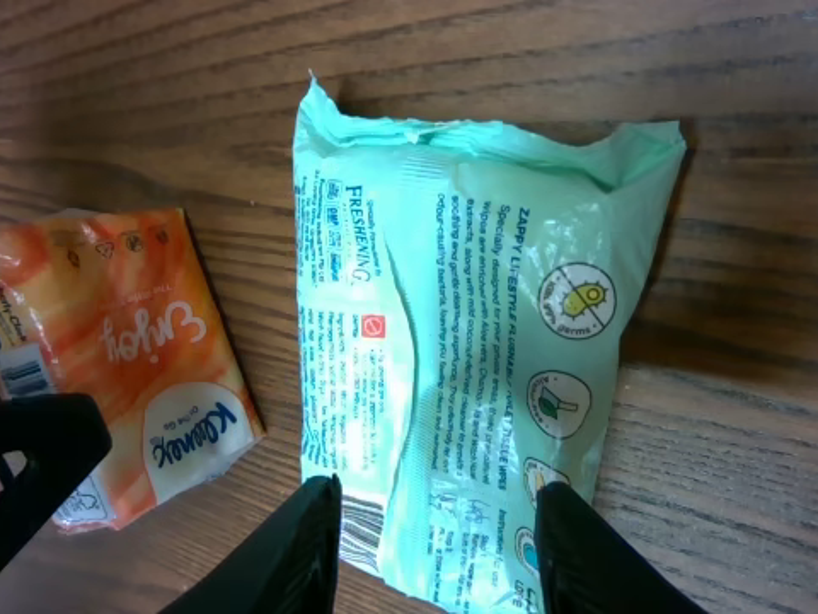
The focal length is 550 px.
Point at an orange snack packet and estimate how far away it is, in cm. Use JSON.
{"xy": [82, 290], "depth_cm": 13.3}
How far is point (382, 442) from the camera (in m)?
0.126
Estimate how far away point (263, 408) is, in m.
0.172
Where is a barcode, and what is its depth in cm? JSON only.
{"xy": [363, 512], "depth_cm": 13.8}
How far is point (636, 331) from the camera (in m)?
0.115
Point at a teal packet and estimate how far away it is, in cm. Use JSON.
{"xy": [479, 227], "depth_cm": 9.5}
